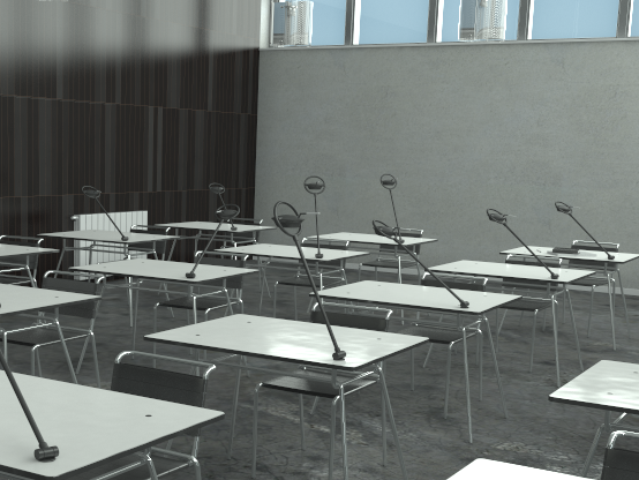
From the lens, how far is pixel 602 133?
415 inches

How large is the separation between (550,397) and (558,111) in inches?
315

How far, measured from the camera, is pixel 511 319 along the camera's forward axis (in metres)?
8.72

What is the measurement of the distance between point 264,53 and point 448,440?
26.7 feet

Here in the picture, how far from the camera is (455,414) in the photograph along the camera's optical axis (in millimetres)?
5448

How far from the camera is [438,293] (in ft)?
17.6

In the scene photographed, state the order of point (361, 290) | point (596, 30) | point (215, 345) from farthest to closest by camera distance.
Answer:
point (596, 30) → point (361, 290) → point (215, 345)

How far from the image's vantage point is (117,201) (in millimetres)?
10160

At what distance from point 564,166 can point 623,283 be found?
4.36ft

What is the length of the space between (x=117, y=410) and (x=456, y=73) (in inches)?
354

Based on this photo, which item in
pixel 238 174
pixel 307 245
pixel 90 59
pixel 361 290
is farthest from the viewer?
pixel 238 174

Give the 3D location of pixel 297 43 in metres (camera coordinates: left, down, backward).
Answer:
(0.19, -1.65, -8.72)

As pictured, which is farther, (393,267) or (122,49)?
(122,49)

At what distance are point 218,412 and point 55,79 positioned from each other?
7078 millimetres

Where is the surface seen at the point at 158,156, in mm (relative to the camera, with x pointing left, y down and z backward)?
(1690, -876, -10715)

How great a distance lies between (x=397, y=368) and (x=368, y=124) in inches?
221

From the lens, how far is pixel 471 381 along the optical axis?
20.6 ft

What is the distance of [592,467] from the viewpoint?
15.2ft

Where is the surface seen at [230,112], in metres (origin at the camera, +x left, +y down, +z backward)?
(1.04, -1.47, -11.87)

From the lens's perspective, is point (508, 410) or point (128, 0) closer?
point (508, 410)

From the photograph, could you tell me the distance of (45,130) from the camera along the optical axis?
9191 millimetres

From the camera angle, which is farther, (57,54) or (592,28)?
(592,28)

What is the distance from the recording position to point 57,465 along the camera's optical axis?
7.49ft
